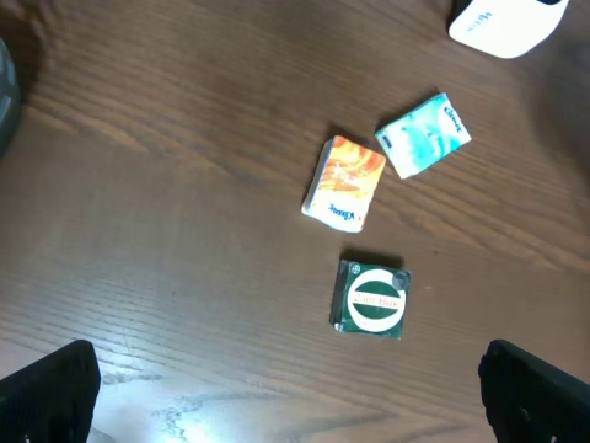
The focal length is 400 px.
please estimate depth for the spot at pixel (435,263)
15.8 inches.
Tell me whether the spot at pixel (459,118) is closer to the camera than the spot at pixel (107,374). (yes/no)
no
quick q: the spot at pixel (16,161) under 9.4 inches from the cam? (yes/no)
no
Please tell me the depth of the spot at pixel (189,350) as seen from the camera.
About 13.5 inches.
Between the spot at pixel (159,425) and the spot at pixel (170,410), how far is it?
It's about 0.6 inches.
